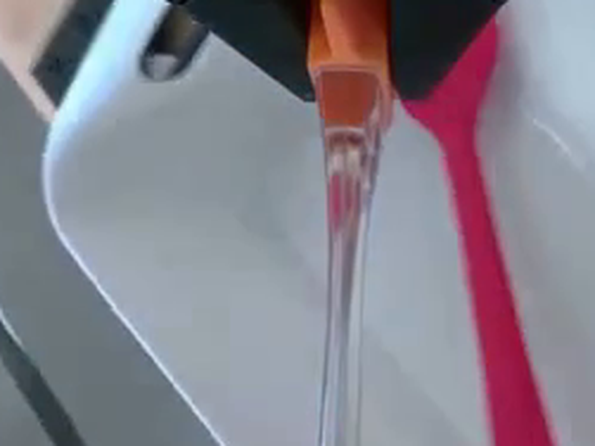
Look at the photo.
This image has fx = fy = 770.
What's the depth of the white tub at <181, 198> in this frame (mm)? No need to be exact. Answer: 240
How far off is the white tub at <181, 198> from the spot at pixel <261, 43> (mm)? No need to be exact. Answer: 155
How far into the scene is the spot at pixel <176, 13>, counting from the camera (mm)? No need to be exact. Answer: 219
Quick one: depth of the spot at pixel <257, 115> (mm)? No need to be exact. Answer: 256
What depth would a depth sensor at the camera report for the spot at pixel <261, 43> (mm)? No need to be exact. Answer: 88
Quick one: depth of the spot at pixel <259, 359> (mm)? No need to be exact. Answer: 209
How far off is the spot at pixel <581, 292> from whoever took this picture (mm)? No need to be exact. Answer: 206
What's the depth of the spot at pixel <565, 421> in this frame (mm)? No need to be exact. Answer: 204
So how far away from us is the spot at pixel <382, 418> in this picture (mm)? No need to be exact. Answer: 209
